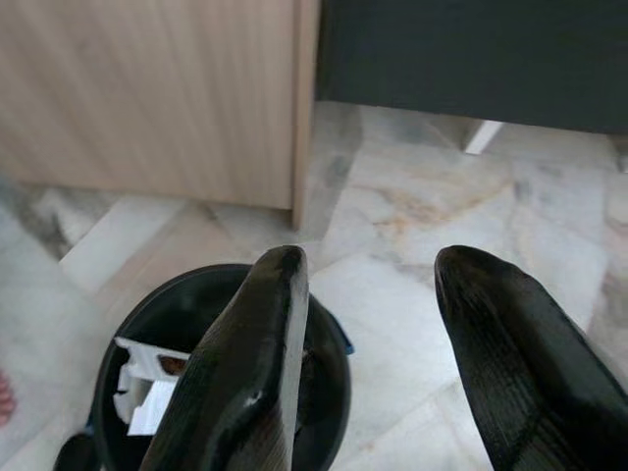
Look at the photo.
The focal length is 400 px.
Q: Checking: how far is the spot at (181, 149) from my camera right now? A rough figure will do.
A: about 0.63 m
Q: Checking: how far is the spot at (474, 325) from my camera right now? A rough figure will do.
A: about 0.08 m
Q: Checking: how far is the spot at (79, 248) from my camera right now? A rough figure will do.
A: about 0.80 m
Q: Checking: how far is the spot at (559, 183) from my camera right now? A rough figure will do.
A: about 0.92 m
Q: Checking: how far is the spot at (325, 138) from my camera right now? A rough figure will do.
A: about 0.93 m
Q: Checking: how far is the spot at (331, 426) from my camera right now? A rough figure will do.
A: about 0.48 m
